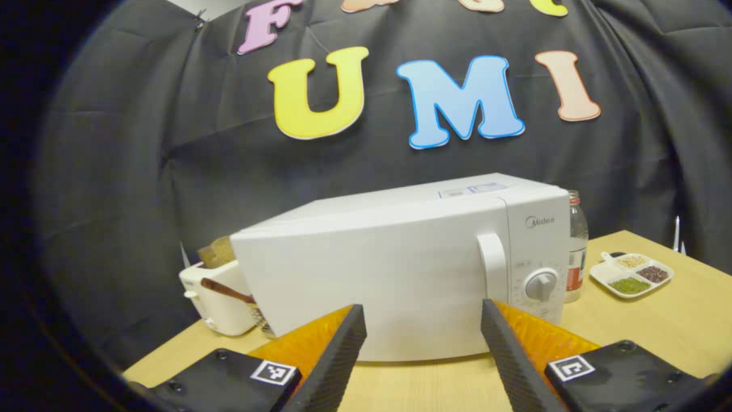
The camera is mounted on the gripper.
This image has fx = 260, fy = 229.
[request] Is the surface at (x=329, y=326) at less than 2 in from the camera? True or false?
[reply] false
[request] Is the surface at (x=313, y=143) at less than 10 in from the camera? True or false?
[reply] false
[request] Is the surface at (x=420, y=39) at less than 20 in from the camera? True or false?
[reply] false
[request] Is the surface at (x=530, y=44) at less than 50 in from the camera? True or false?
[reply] true
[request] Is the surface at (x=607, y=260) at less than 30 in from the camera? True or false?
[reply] true
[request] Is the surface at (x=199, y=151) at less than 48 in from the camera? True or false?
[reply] true
